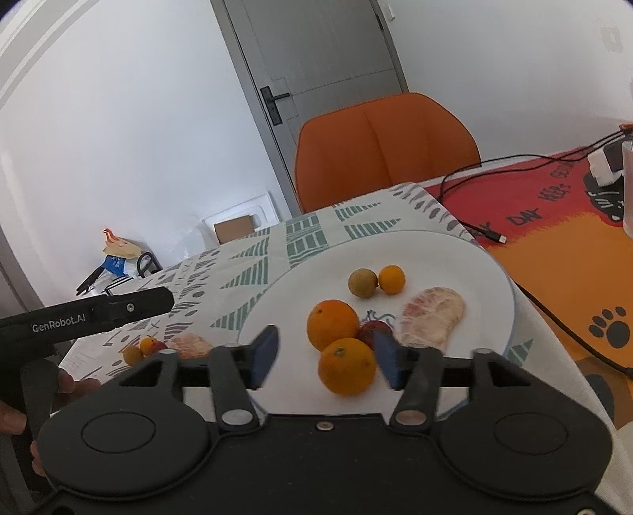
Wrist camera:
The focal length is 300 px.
comparing the brown fruit near <363, 281> and the small orange fruit near <346, 363>, the one that's actually smaller is the brown fruit.
For the white plate near <431, 260> versus the small orange fruit near <346, 363> in the camera frame, the vertical direction is up.
Looking at the image, the small orange fruit near <346, 363> is positioned relative to the brown fruit near <363, 281> in this vertical direction: down.
